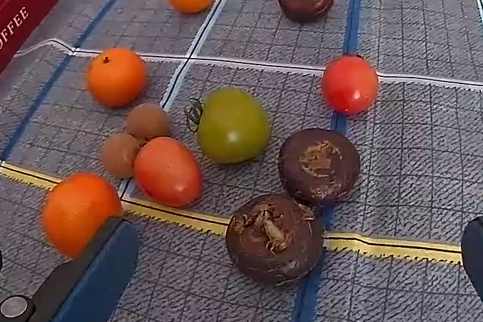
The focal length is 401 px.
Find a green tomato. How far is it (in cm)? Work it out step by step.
Pixel: (232, 134)
Edge pixels: (213, 90), (247, 161)
Size in the image = √((247 - 213)² + (161 - 90)²) = 79 px
True size ≈ 3.9 cm
Distance = focal length × true size / size in the image = 401 × 3.9 / 79 = 19.8 cm
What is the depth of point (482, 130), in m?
0.212
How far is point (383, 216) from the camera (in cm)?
18.3
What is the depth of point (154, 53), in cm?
27.0
